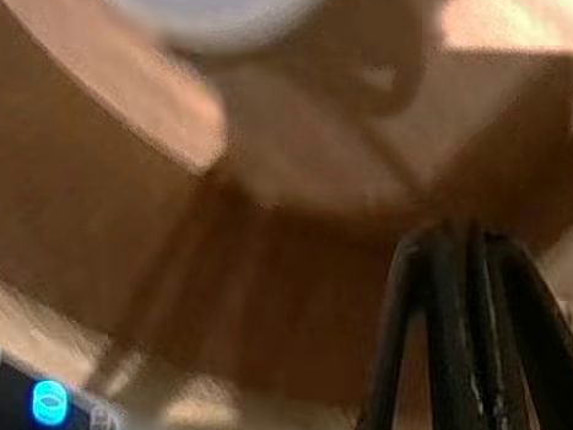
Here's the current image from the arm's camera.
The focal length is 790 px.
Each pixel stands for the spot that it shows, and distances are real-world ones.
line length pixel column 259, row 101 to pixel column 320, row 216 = 4 cm
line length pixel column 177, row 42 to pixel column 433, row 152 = 9 cm
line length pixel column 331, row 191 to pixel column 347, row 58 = 4 cm
